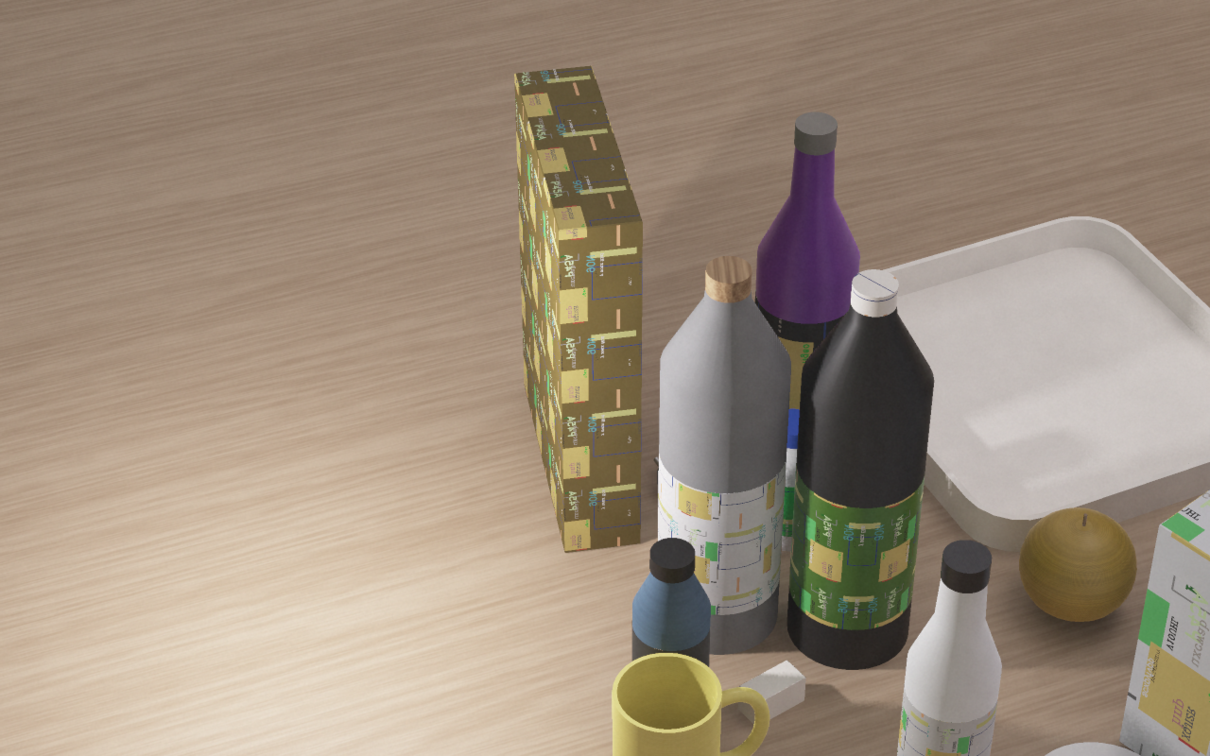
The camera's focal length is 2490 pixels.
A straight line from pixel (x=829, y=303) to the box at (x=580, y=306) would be twenty-one centimetres long.
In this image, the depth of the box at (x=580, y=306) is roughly one hundred seventy-two centimetres.
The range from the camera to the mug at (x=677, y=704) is one hundred sixty-seven centimetres.
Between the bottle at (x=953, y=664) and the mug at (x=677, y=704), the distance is twenty-one centimetres.
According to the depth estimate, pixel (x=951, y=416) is one hundred ninety-eight centimetres from the camera.
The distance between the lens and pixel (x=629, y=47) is two hundred forty-two centimetres.
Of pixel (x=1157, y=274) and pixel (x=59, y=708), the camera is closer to pixel (x=59, y=708).
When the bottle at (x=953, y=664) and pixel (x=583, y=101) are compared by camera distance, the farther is pixel (x=583, y=101).
